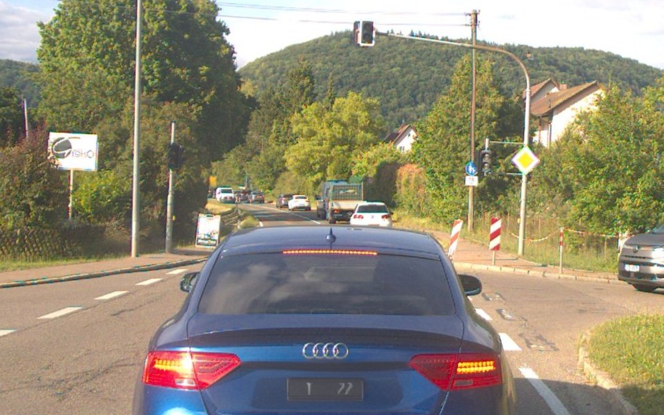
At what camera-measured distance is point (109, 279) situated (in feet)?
76.4

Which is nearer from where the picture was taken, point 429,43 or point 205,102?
point 429,43

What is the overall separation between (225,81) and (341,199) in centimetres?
1171

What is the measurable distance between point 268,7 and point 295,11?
1.30 m

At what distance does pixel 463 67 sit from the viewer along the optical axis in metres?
54.3

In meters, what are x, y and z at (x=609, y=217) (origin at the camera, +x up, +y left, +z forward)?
(-0.27, -7.52, 29.10)

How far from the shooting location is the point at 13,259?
28113 millimetres

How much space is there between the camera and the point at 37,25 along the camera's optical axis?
76.5 m

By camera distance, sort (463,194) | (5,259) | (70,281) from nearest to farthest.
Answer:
1. (70,281)
2. (5,259)
3. (463,194)

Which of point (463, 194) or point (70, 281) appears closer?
point (70, 281)

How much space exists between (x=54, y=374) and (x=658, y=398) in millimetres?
5434

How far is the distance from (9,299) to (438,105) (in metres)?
40.0

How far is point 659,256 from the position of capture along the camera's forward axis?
70.1ft

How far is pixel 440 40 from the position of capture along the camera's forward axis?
101 ft

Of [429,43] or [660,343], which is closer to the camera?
[660,343]

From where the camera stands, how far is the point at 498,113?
5471 centimetres

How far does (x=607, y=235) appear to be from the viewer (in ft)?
95.6

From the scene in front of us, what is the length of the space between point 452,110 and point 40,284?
113ft

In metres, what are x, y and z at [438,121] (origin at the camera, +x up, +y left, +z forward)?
(4.09, -5.27, 53.73)

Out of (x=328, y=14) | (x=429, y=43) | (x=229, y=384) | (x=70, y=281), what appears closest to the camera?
(x=229, y=384)

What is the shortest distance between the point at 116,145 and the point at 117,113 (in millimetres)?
8156

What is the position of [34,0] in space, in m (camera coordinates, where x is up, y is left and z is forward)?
(8.04, 12.03, 45.48)

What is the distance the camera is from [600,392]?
29.3ft
